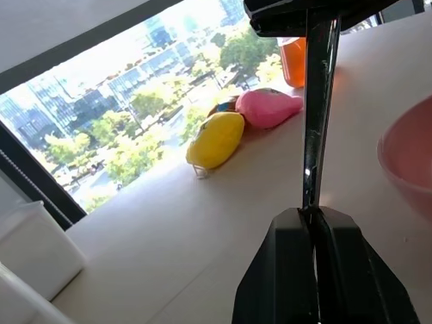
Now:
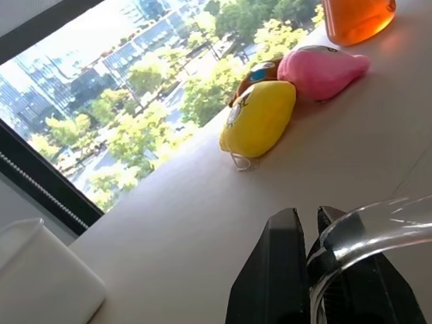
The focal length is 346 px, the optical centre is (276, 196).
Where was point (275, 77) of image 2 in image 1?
[233, 109]
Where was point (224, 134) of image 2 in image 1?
[188, 150]
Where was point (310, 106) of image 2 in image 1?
[259, 132]
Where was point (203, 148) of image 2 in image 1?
[177, 162]
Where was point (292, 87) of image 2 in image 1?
[241, 117]
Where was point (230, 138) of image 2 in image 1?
[191, 153]
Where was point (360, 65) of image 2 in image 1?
[295, 103]
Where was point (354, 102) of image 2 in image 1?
[286, 131]
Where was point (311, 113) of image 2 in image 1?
[257, 138]
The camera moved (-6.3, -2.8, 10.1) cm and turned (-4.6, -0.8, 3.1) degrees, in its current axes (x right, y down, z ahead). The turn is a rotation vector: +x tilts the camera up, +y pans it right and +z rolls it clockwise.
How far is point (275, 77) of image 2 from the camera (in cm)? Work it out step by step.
Match in image 1: (233, 109)
Lens distortion: small
Corrected for the turn = (233, 109) rotated by (4.6, 0.8, -3.1) degrees = (231, 81)
Disparity in x = 231 − 275 = -44 px
Pixels from centre = 231 − 276 = -45 px
Depth = (focal length × move right − pixels from centre × move ahead) ÷ disparity = (346 × (-6.3) − (-45) × 10.1) ÷ (-44) = (-2179.8 − (-454.5)) ÷ (-44) = -1725.3 ÷ (-44) = 39.2 cm
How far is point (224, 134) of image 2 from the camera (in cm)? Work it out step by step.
Match in image 1: (188, 150)
Lens distortion: small
Corrected for the turn = (188, 150) rotated by (4.6, 0.8, -3.1) degrees = (189, 126)
Disparity in x = 189 − 224 = -35 px
Pixels from centre = 189 − 276 = -87 px
Depth = (focal length × move right − pixels from centre × move ahead) ÷ disparity = (346 × (-6.3) − (-87) × 10.1) ÷ (-35) = (-2179.8 − (-878.7)) ÷ (-35) = -1301.1 ÷ (-35) = 37.2 cm
